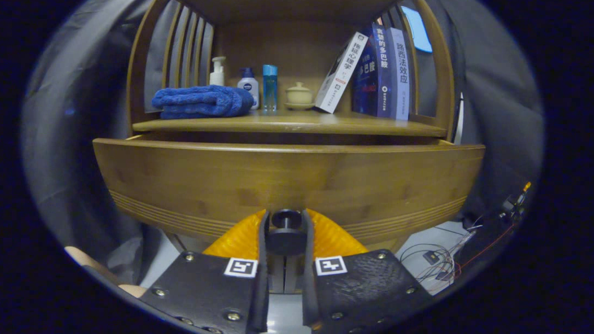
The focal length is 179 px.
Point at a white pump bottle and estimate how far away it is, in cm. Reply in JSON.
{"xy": [217, 72], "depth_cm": 44.1}
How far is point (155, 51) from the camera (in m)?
0.460
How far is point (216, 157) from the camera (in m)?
0.146
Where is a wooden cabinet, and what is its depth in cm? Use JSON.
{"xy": [289, 11], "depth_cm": 39.2}
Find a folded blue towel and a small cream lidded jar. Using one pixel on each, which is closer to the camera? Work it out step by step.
Folded blue towel: at (202, 102), depth ≈ 26.0 cm
Small cream lidded jar: at (299, 95), depth ≈ 42.6 cm
Depths: 26.0 < 42.6
Answer: folded blue towel
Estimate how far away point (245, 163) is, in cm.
14.7
